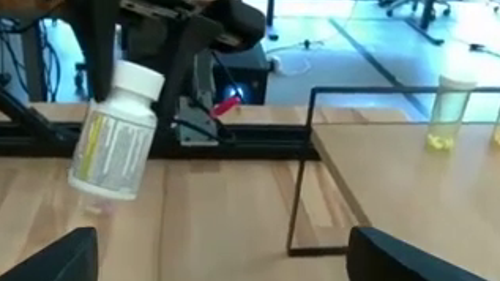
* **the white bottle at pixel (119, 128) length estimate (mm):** 93
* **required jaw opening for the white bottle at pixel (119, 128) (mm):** 49
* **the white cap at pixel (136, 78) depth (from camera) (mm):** 347
